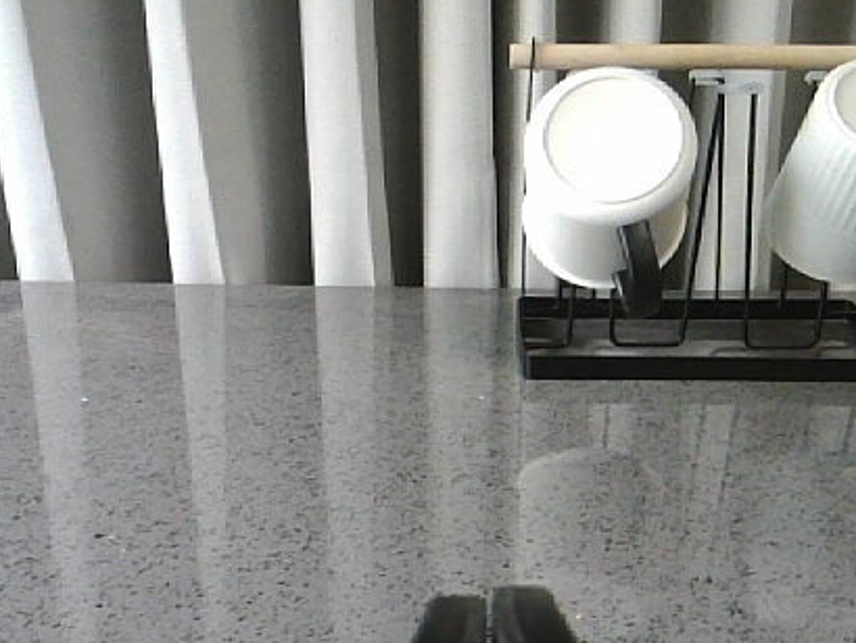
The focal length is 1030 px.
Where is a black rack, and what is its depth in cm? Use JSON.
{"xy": [577, 332], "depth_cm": 64.3}
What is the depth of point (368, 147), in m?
0.732
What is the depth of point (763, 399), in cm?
55.0
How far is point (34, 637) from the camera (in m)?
0.337
